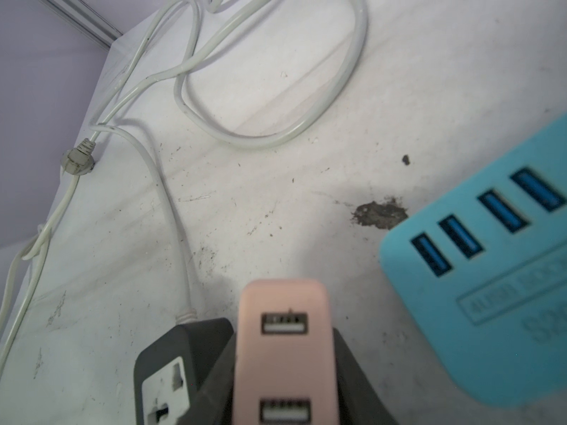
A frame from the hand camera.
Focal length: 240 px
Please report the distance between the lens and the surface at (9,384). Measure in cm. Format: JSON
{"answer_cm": 30.6}
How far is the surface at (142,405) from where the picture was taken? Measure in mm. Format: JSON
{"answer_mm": 125}
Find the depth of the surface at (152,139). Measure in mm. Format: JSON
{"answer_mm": 261}
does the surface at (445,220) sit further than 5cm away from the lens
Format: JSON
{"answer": true}
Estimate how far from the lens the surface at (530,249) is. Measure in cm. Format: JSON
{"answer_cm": 6.3}
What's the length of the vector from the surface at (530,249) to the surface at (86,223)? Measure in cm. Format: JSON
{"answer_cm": 39.1}
